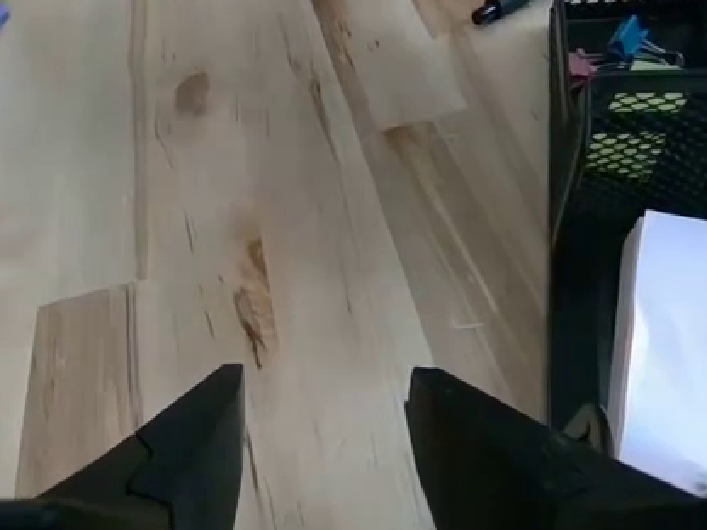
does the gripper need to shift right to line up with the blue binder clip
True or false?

True

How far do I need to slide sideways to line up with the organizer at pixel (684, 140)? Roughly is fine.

0.09m to the right

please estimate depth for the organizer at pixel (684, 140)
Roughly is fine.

0.14m

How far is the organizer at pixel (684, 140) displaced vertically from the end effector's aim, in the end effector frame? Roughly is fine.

0.04m up

